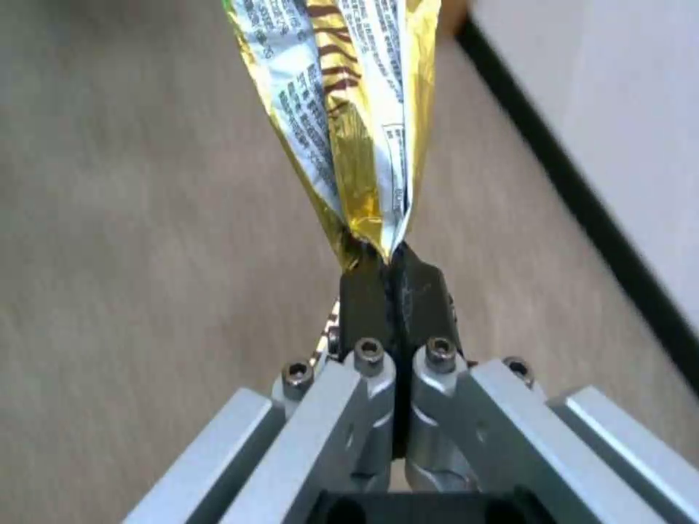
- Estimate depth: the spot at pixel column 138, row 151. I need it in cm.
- That's 37.8 cm.
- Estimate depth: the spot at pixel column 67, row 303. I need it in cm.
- That's 29.2 cm.
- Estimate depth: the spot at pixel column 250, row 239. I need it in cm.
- That's 38.4 cm.
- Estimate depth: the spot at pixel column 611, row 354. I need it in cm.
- That's 53.1 cm.
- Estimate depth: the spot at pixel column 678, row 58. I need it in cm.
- That's 49.3 cm.
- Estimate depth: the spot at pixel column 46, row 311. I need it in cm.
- That's 28.4 cm.
